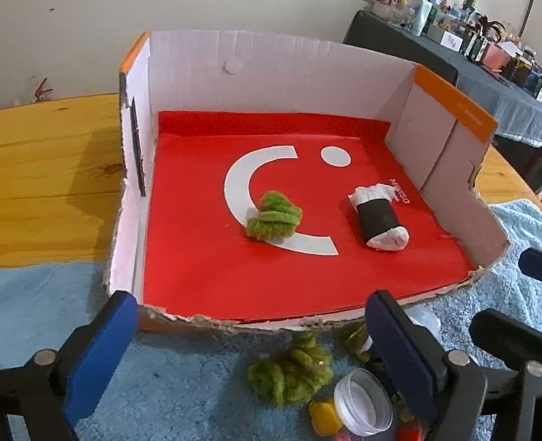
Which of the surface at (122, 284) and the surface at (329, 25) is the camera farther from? In this photo, of the surface at (122, 284) and the surface at (329, 25), the more distant one is the surface at (329, 25).
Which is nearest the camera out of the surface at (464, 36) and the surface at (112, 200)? In the comparison between the surface at (464, 36) and the surface at (112, 200), the closer to the camera is the surface at (112, 200).
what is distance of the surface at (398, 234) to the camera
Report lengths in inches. The surface at (398, 234) is at a depth of 8.6 in.
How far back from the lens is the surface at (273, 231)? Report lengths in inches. The z-distance from the camera to the surface at (273, 231) is 8.3 in.
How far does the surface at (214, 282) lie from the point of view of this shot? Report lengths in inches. The photo places the surface at (214, 282) at a depth of 7.5 in.
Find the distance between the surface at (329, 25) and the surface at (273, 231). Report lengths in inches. Taking depth into account, the surface at (329, 25) and the surface at (273, 231) are 52.1 in apart.
